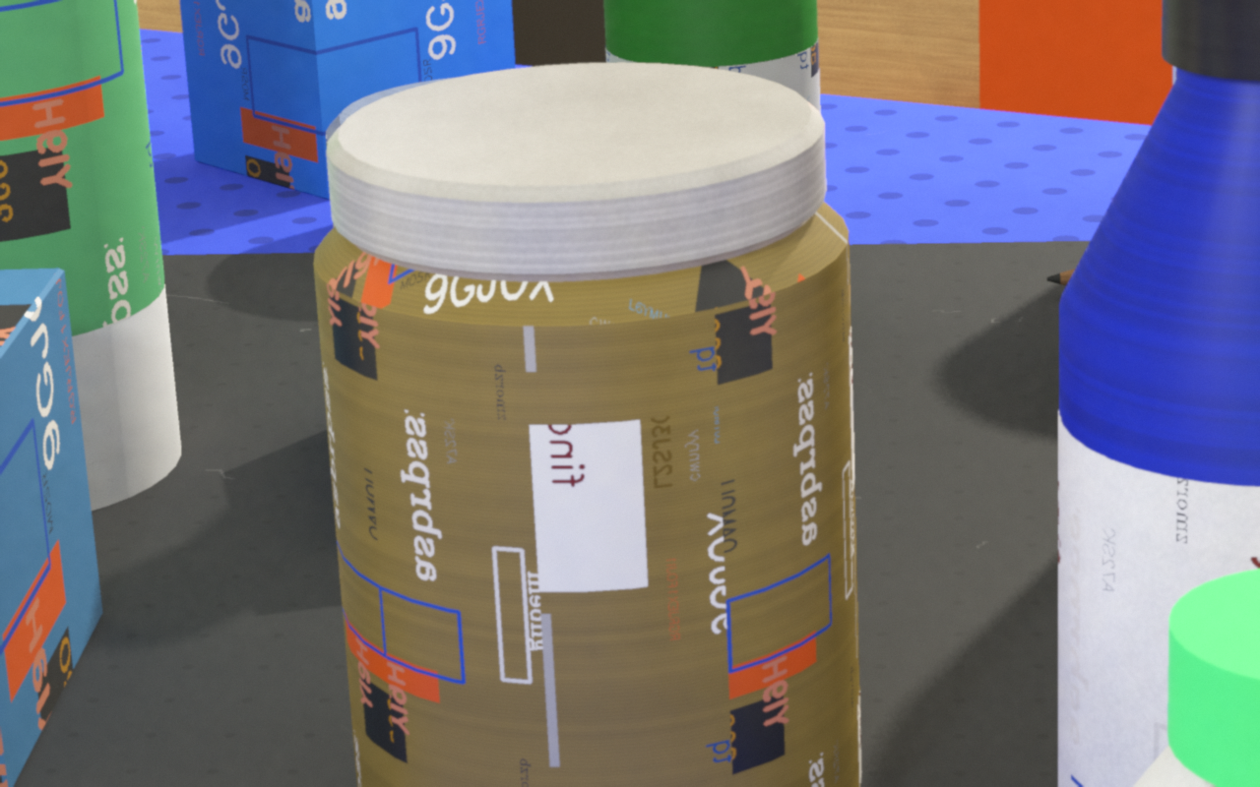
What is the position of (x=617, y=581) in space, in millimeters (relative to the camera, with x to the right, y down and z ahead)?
(-2, 29, 475)

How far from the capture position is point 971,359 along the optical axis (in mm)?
747

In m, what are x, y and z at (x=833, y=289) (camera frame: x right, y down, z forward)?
(0.032, -0.016, 0.486)

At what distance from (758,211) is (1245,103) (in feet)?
0.288

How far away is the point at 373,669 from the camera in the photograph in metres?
0.502

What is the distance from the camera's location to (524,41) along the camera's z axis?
7.662 feet

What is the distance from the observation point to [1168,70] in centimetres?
362.2

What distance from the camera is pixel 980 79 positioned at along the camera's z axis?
3.748 meters

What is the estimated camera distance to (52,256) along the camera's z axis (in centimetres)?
65.9

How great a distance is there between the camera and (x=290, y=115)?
2.975ft

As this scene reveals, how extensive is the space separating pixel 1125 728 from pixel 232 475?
30.9 cm

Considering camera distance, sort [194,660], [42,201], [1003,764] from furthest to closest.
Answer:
[42,201]
[194,660]
[1003,764]

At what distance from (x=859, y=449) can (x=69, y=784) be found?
0.696 feet

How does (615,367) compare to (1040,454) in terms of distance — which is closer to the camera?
(615,367)

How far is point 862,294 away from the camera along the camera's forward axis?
79.7 centimetres

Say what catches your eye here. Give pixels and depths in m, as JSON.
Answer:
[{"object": "jar", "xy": [593, 433], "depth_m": 0.467}]

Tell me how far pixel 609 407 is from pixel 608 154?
3.9 centimetres

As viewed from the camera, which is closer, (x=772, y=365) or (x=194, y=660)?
(x=772, y=365)
